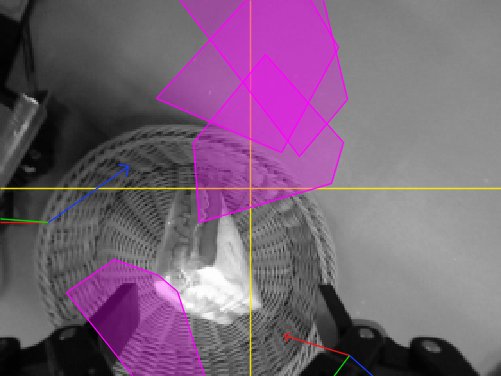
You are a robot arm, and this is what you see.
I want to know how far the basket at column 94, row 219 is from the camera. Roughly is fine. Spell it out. thirty-two centimetres
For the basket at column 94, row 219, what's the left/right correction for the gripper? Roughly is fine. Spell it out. left: fifteen centimetres
